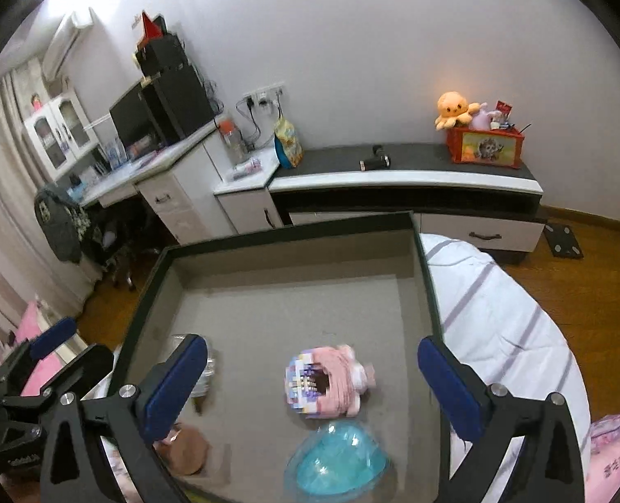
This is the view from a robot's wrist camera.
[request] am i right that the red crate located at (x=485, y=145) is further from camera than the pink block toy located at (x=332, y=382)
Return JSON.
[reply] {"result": true}
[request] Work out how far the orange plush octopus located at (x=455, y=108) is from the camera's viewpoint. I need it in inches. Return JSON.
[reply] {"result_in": 29.1}
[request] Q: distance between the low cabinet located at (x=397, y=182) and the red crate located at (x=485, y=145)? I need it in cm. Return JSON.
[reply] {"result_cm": 42.7}
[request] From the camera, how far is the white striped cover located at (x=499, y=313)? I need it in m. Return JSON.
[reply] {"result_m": 0.169}
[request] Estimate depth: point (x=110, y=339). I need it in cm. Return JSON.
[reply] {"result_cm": 127.5}
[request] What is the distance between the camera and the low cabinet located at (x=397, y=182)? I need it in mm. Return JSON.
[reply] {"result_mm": 865}
